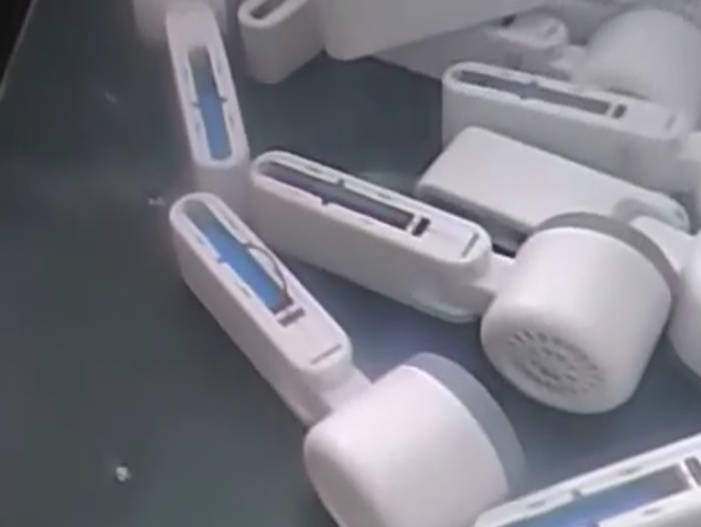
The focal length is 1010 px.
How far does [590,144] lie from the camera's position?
40.7 cm

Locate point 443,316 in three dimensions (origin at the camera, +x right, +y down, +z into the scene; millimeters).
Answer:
(36, 21, 396)

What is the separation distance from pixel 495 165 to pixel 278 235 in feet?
0.32

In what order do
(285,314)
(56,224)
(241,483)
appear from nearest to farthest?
1. (285,314)
2. (241,483)
3. (56,224)

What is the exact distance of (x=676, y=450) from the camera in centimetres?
32.6

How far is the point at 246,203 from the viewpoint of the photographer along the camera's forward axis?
1.304ft

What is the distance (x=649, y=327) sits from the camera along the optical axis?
1.149 ft

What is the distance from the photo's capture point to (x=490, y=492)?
1.052 ft

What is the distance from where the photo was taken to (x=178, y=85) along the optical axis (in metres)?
0.42

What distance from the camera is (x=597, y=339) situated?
347mm

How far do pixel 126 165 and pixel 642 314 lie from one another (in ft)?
0.72

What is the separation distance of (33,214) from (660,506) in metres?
0.32

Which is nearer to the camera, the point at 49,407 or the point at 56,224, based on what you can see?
the point at 56,224

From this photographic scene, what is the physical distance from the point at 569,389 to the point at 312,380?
9.4cm

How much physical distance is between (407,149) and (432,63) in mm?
63

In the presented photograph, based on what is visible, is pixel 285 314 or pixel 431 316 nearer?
pixel 285 314

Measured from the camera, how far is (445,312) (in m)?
0.40

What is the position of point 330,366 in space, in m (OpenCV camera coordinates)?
(-0.007, 0.035, 0.344)

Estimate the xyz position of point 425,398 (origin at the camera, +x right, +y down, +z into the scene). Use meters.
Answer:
(0.024, 0.043, 0.323)

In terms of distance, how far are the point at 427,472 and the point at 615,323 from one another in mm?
84

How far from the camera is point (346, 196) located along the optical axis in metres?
0.39

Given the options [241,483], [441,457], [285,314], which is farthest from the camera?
[241,483]

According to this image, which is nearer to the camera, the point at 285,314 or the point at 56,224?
the point at 285,314
